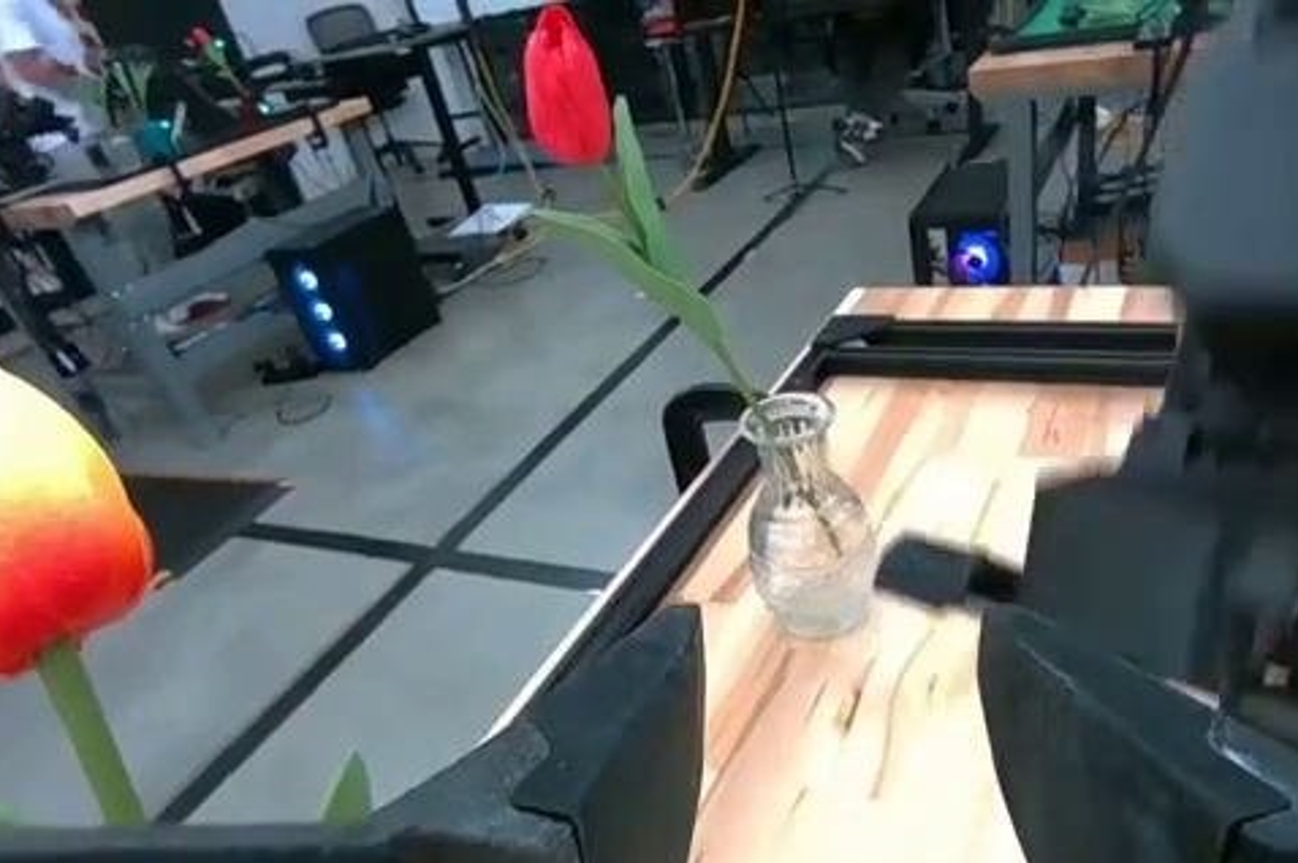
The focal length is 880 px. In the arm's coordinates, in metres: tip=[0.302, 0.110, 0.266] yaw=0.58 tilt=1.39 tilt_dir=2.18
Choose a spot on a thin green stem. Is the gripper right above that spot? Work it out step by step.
Thin green stem: at (61, 666)
Where the gripper would land: below the image
Error right in the image ≈ -0.104 m
Error up in the image ≈ 0.005 m
Image right, in the arm's axes = (cos(yaw), sin(yaw)) = (cos(0.58), sin(0.58)) = (0.836, 0.548)
Image up, in the arm's axes = (-sin(yaw), cos(yaw)) = (-0.548, 0.836)
Move = error right * image right + error up * image up = -0.104 * (0.836, 0.548) + 0.005 * (-0.548, 0.836) = (-0.090, -0.053) m
New position = tip + move = (0.302, 0.110) + (-0.090, -0.053) = (0.212, 0.057) m
Length of the move = sqrt((-0.090)^2 + (-0.053)^2) = 0.104 m
Lined up (within 0.02 m)? 0.104 >= 0.02, so no
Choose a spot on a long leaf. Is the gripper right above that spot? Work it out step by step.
Long leaf: at (634, 172)
Where the gripper would land: below the image
Error right in the image ≈ -0.058 m
Error up in the image ≈ 0.278 m
Image right, in the arm's axes = (cos(yaw), sin(yaw)) = (cos(0.58), sin(0.58)) = (0.836, 0.548)
Image up, in the arm's axes = (-sin(yaw), cos(yaw)) = (-0.548, 0.836)
Move = error right * image right + error up * image up = -0.058 * (0.836, 0.548) + 0.278 * (-0.548, 0.836) = (-0.201, 0.201) m
New position = tip + move = (0.302, 0.110) + (-0.201, 0.201) = (0.101, 0.311) m
Length of the move = sqrt((-0.201)^2 + 0.201^2) = 0.284 m
Lined up (within 0.02 m)? 0.284 >= 0.02, so no
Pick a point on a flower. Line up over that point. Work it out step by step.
Flower: at (563, 71)
Where the gripper would land: below the image
Error right in the image ≈ -0.069 m
Error up in the image ≈ 0.250 m
Image right, in the arm's axes = (cos(yaw), sin(yaw)) = (cos(0.58), sin(0.58)) = (0.836, 0.548)
Image up, in the arm's axes = (-sin(yaw), cos(yaw)) = (-0.548, 0.836)
Move = error right * image right + error up * image up = -0.069 * (0.836, 0.548) + 0.250 * (-0.548, 0.836) = (-0.195, 0.171) m
New position = tip + move = (0.302, 0.110) + (-0.195, 0.171) = (0.107, 0.281) m
Length of the move = sqrt((-0.195)^2 + 0.171^2) = 0.259 m
Lined up before moving (within 0.02 m)? 0.259 >= 0.02, so no
